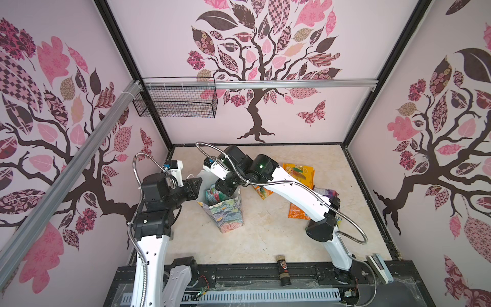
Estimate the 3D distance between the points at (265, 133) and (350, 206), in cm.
64.0
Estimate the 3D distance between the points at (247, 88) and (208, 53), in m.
0.249
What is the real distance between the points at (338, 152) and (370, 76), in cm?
46.2
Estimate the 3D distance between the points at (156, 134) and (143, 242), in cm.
82.6
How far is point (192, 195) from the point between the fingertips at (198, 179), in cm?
11.0
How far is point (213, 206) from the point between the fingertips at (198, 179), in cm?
12.0
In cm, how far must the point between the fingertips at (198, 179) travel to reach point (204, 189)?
13.9
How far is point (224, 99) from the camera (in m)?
1.035
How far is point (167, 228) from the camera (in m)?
0.478
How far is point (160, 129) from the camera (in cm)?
111.1
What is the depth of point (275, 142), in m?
1.270
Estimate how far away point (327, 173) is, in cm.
109.5
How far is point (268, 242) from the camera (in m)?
0.843
